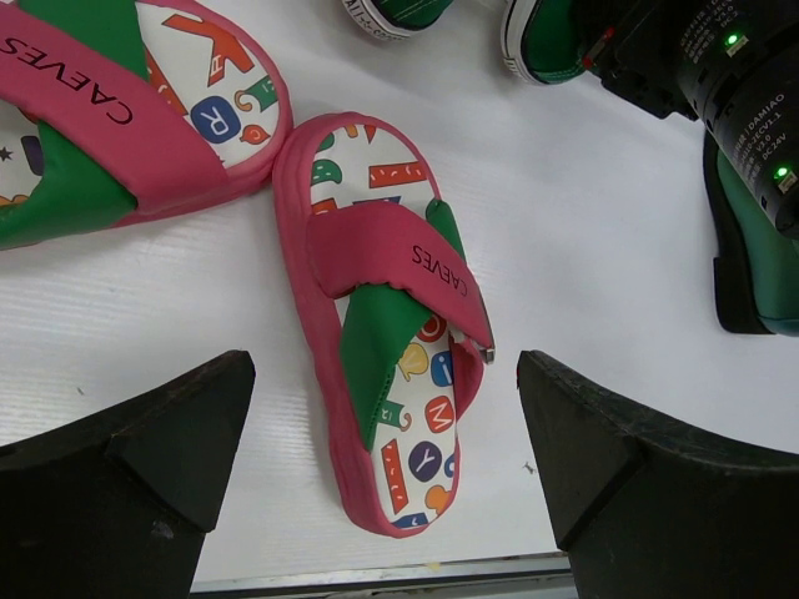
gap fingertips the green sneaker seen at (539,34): 0.251 metres
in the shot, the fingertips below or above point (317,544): above
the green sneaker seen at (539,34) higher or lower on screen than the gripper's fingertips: higher
